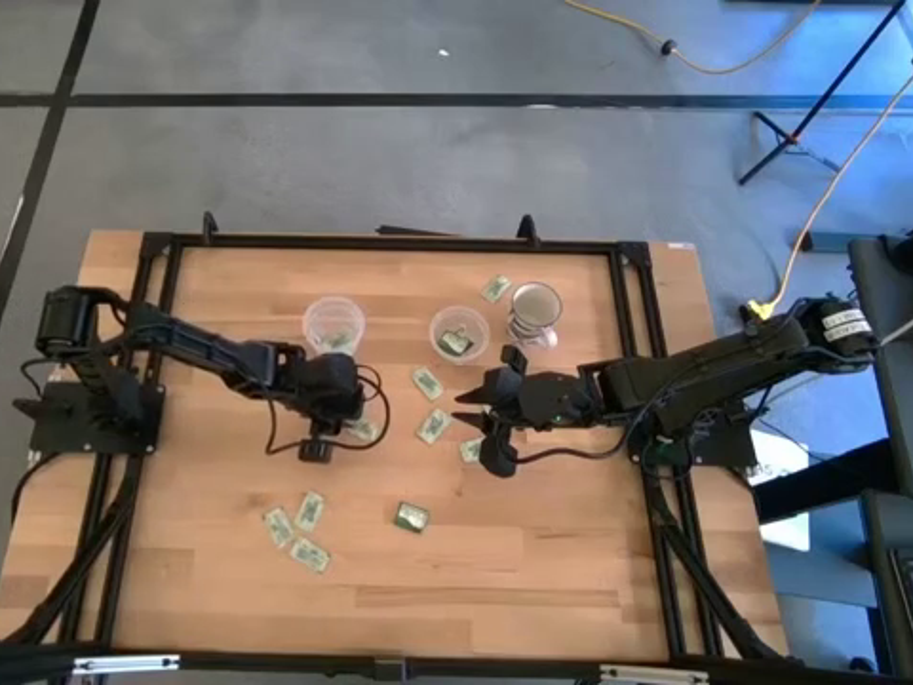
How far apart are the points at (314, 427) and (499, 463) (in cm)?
30.9
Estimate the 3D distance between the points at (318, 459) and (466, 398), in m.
0.246
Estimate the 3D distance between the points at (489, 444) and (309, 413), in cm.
28.6
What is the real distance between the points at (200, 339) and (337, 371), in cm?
19.2
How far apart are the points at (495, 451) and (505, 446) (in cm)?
1.9
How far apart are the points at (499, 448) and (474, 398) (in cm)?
11.1
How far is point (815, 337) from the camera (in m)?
0.720
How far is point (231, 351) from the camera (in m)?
0.798
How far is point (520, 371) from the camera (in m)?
0.881
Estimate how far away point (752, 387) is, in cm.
80.5
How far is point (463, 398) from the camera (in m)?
0.912
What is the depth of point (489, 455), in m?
0.809
